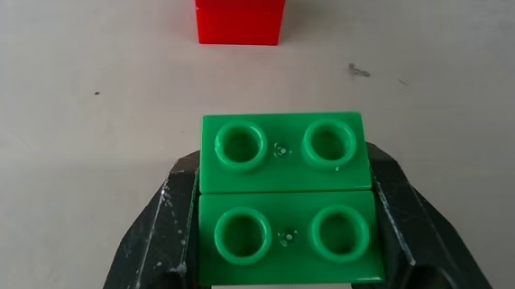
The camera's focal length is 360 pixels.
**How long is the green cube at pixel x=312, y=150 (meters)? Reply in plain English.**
I'd say 0.033 m.

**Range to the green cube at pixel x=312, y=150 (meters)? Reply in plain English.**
Somewhere near 0.072 m.

